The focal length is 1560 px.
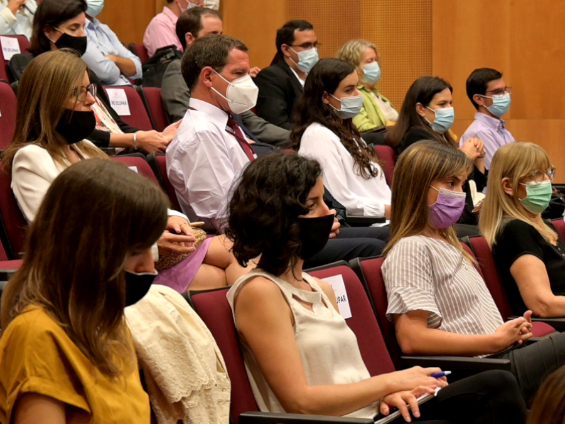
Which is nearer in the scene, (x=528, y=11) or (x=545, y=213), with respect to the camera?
(x=545, y=213)

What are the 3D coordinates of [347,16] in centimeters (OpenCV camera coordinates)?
(51, -155, 1238)

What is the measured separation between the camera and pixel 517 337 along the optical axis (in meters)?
4.54

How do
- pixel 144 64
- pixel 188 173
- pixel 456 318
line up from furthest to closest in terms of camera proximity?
pixel 144 64 → pixel 188 173 → pixel 456 318

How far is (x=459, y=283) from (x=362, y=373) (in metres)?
0.92

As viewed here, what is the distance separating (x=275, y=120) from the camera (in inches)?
350

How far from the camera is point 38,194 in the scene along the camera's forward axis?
4549 millimetres

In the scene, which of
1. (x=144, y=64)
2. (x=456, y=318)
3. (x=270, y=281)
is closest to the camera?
(x=270, y=281)

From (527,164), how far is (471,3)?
5.82 metres

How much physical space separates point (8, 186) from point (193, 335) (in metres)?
1.66

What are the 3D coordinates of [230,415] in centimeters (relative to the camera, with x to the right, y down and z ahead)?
(-12, 46, 355)

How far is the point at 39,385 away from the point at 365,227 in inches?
162

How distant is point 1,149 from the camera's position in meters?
6.01

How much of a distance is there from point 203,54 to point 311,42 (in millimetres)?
3795

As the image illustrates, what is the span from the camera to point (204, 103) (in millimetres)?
6027

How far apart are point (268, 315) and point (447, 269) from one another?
1347 millimetres

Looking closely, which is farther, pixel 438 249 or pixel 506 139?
pixel 506 139

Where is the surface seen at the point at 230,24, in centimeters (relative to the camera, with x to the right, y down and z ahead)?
(-42, -151, 1257)

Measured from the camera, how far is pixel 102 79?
8881 mm

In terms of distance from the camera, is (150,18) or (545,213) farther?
(150,18)

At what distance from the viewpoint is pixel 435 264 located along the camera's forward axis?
4.68m

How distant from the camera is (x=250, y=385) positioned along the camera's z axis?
3629 millimetres

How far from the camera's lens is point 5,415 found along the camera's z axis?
100 inches
